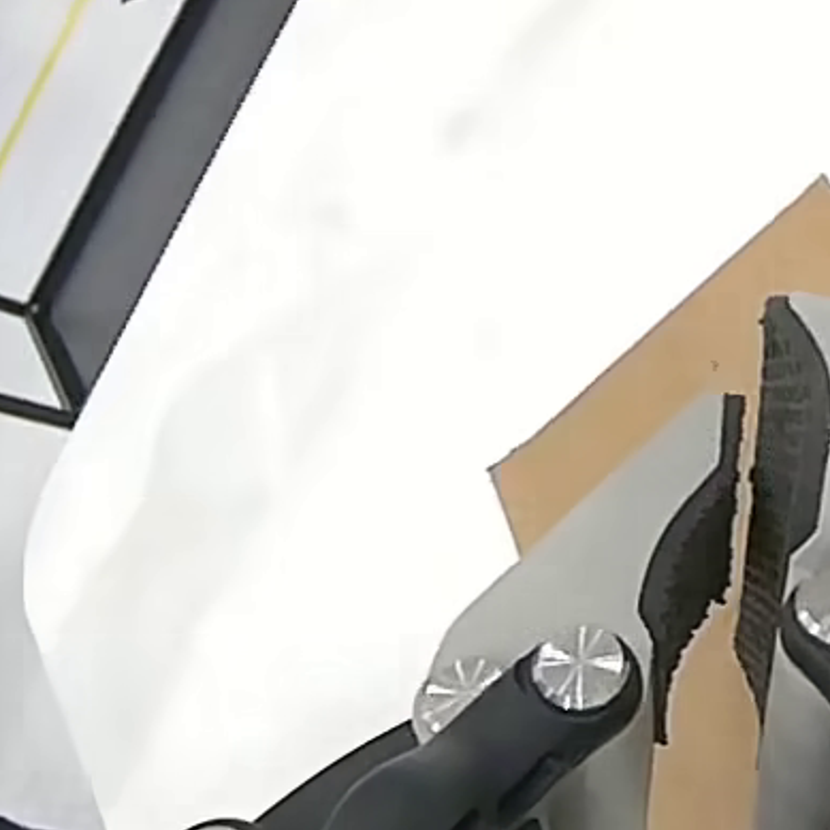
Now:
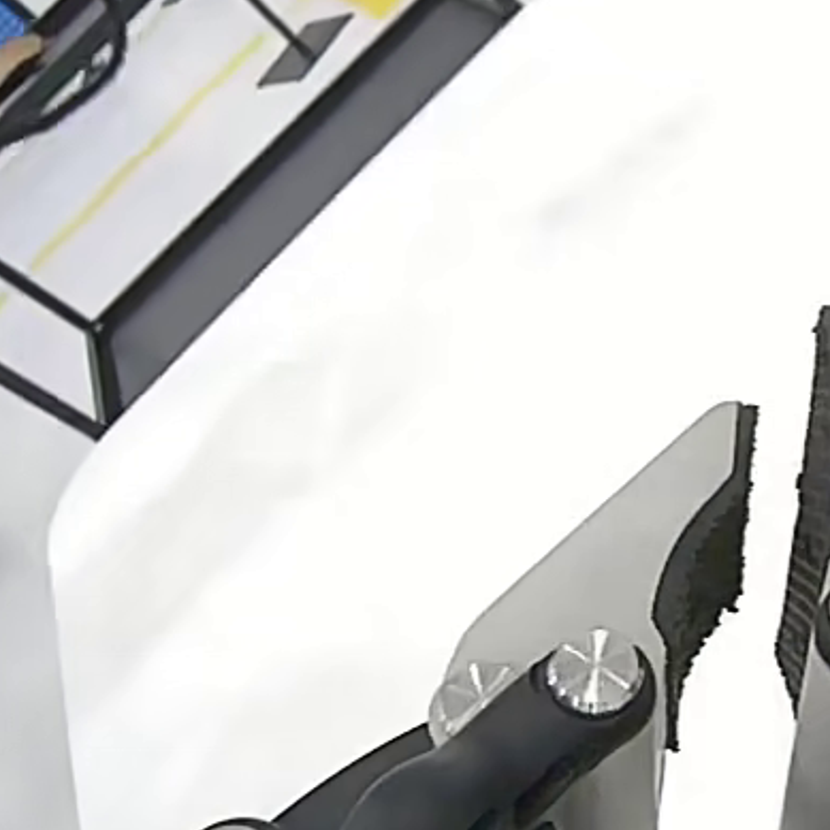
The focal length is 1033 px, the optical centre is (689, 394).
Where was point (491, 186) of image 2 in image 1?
[383, 112]
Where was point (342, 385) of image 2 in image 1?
[278, 382]
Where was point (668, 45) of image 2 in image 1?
out of view
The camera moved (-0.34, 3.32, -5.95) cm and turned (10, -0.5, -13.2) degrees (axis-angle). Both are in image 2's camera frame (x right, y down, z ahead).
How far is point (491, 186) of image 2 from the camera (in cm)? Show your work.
In image 1: (383, 112)
Lens distortion: small
With the camera's turn undone = (383, 112) rotated by (-10, 0.5, 13.2) degrees = (453, 239)
Shift in y = 239 − 186 = 53 px
Pixels from centre = 239 − 394 = -155 px
Depth = (focal length × move down − pixels from centre × move ahead) / shift = (1033 × 3.32 − (-155) × (-5.95)) / 53 = (3429.56 − 922.25) / 53 = 2507.31 / 53 = 47.3 cm
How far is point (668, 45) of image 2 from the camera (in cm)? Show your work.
In image 1: out of view, so can't triangulate
Depth by eye ≈ 46.0 cm
